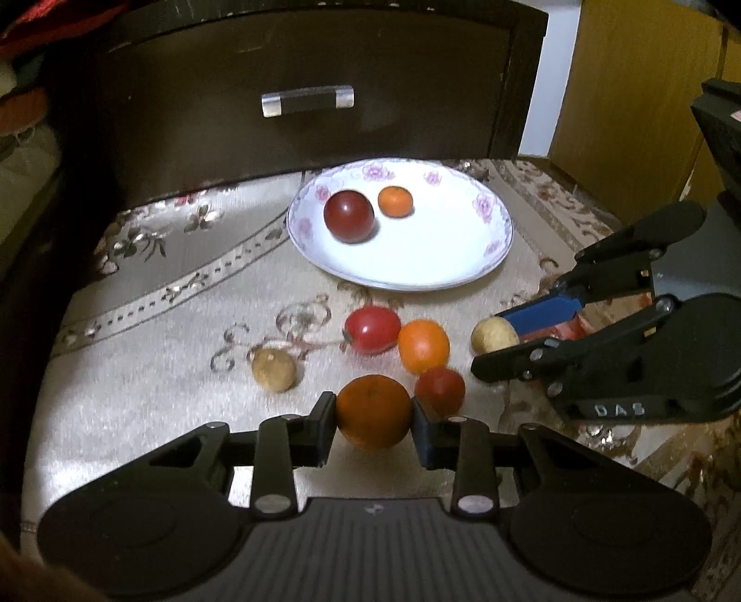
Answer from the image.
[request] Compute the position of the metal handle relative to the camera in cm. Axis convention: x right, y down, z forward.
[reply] [-4.8, -21.4, 27.8]
